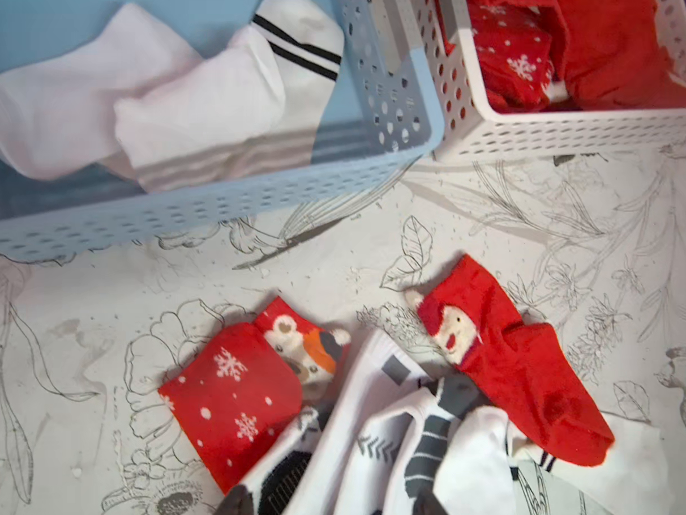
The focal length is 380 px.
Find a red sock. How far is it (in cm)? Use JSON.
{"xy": [512, 357], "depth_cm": 32.3}
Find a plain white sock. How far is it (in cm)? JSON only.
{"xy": [48, 102], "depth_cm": 25.7}
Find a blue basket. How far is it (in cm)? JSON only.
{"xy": [3, 15], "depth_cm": 26.9}
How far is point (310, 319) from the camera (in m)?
0.297
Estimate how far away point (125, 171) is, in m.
0.266
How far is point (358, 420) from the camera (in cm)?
26.4
